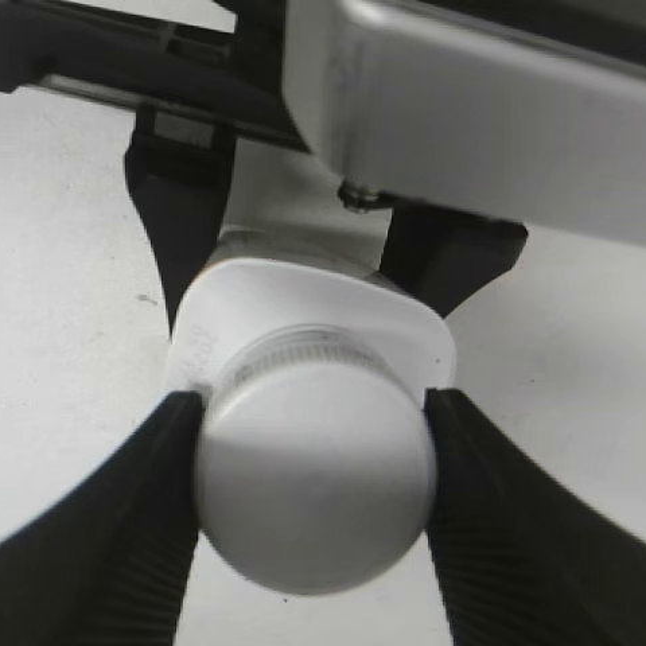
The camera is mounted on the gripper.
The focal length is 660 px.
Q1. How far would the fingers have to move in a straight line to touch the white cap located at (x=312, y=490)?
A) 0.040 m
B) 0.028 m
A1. B

